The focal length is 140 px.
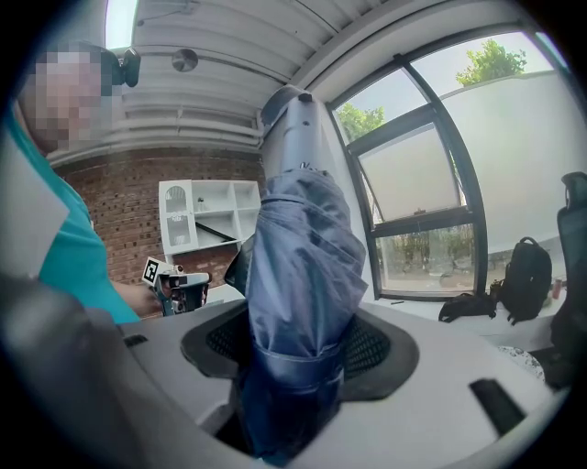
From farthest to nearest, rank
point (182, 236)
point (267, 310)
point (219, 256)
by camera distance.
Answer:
point (219, 256) → point (182, 236) → point (267, 310)

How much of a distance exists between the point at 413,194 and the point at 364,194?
438 millimetres

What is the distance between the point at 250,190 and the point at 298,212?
171.0 centimetres

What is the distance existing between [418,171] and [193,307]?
1595 millimetres

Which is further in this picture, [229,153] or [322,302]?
[229,153]

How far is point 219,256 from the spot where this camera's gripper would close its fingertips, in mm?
1587

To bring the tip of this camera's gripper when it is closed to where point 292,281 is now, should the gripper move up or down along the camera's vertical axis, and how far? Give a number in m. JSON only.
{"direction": "up", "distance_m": 0.033}

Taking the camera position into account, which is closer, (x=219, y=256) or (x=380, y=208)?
(x=380, y=208)

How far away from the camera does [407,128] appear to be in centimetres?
77.7

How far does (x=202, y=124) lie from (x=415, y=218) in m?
2.161

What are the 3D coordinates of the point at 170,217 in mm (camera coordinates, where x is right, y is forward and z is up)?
(-1076, 927, 147)

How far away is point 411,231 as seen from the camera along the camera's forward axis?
93.2 centimetres

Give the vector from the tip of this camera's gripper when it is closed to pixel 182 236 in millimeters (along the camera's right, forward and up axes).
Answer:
(-969, 871, 37)

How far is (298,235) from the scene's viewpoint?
0.063m

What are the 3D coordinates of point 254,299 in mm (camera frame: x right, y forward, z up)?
(-21, 64, -32)

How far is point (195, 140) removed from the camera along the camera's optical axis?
1206 millimetres

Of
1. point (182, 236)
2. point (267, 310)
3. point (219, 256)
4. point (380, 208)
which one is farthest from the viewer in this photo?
point (219, 256)

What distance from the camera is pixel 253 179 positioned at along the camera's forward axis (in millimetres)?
1823

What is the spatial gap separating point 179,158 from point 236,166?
72.8cm

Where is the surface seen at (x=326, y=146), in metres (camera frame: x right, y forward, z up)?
(0.258, 1.077, 0.776)

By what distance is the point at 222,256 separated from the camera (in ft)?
4.741

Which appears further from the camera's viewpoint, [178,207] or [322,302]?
[178,207]

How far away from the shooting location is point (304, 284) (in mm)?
59

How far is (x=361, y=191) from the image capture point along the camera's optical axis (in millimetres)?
1170

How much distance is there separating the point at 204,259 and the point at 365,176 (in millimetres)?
1874

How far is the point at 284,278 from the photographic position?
0.059m

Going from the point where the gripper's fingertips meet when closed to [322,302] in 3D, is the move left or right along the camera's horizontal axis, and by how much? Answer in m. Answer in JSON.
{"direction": "right", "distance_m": 0.019}
